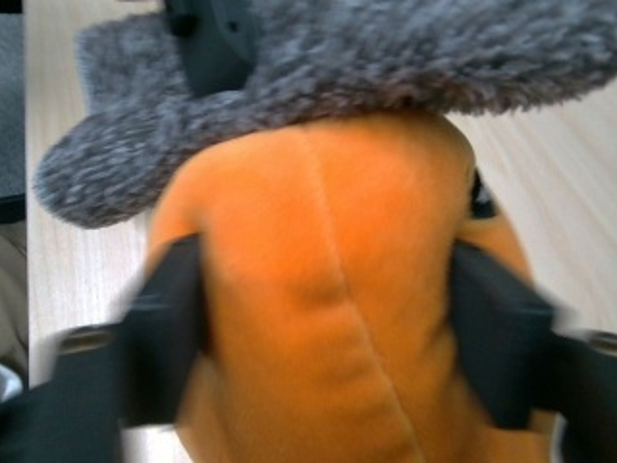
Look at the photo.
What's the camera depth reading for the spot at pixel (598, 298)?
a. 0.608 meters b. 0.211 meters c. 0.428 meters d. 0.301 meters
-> b
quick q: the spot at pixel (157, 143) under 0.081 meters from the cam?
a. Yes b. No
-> b
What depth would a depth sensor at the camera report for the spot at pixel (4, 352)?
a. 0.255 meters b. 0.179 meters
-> a
